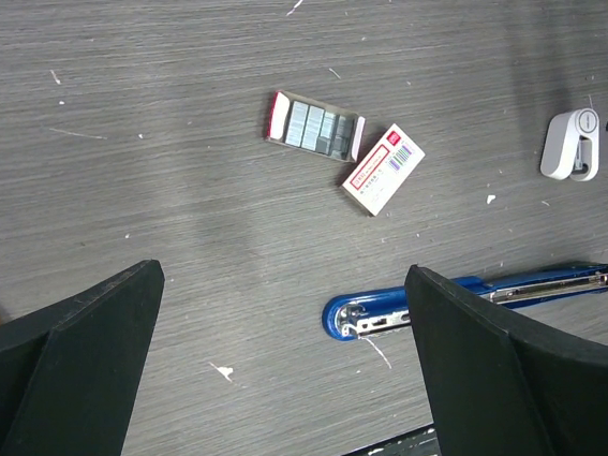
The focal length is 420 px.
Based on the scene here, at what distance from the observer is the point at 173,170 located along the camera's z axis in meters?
0.306

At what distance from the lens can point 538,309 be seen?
417 millimetres

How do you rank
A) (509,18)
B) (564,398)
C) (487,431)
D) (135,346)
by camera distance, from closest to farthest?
1. (564,398)
2. (487,431)
3. (135,346)
4. (509,18)

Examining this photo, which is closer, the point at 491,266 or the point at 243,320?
the point at 243,320

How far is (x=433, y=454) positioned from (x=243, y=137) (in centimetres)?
32.7

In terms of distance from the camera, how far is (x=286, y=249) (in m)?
0.336

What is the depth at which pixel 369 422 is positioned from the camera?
1.200 ft

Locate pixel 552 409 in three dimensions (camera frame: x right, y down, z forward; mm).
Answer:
(40, 29, 69)

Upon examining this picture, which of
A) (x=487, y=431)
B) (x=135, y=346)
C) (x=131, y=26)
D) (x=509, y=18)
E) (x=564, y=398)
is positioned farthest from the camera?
(x=509, y=18)

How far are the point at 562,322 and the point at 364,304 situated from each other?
22.4 cm

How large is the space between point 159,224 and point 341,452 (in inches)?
9.58

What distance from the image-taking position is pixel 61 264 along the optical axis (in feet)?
0.939

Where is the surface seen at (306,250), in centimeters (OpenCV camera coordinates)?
(0.1, 1.8, 34.1)

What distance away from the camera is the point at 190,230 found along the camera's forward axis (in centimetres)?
31.2

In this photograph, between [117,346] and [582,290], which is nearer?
[117,346]

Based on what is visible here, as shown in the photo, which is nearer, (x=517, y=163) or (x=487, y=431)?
(x=487, y=431)

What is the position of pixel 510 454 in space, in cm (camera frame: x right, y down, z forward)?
(4.0, 4.4, 8.3)

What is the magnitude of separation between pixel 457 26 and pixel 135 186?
1.006 ft

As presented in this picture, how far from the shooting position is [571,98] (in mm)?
416

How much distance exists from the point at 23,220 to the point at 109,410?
22.9 centimetres

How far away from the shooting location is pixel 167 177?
0.305m

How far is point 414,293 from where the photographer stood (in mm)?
141

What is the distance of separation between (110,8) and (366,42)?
197 mm
